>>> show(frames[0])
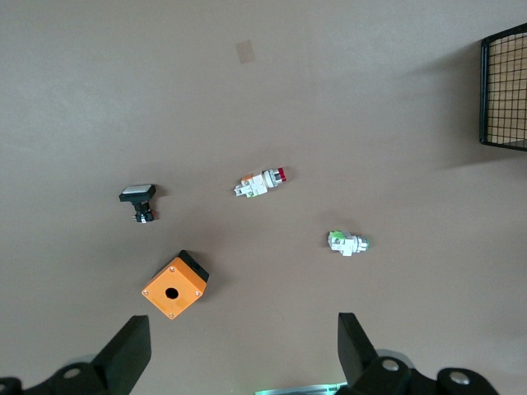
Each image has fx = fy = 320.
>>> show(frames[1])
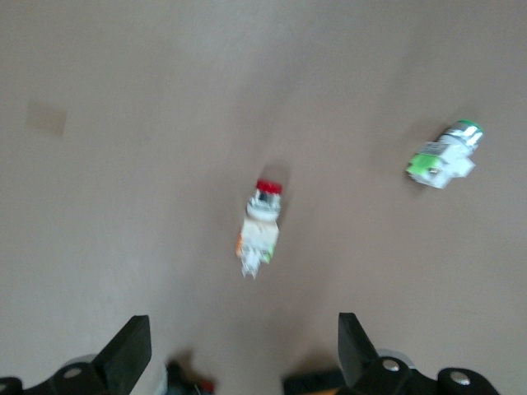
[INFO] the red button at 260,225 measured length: 0.087 m
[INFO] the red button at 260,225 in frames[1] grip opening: 0.033 m
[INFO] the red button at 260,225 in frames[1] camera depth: 0.271 m
